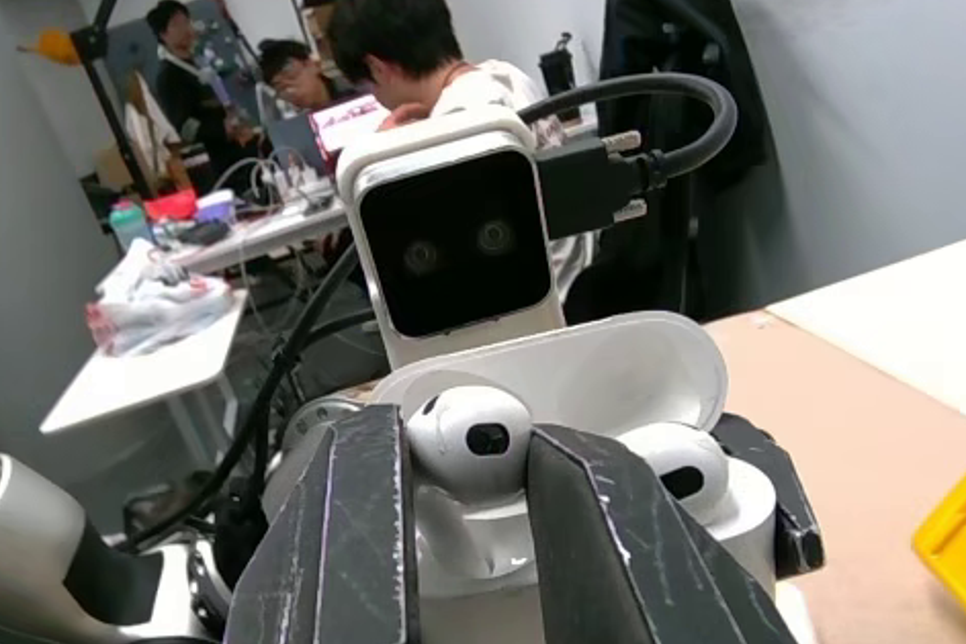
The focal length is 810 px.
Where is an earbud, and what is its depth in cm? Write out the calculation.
Position in the image: (467, 434)
Edge pixels: (468, 387), (468, 503)
Span in pixels = 503 - 387 = 116 px
Physical span ≈ 1.5 cm
Depth = focal length * physical span / span in pixels = 810 * 1.5 / 116 = 10.5 cm
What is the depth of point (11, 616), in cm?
30.4
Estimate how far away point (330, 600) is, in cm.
6.3
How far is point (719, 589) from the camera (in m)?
0.07
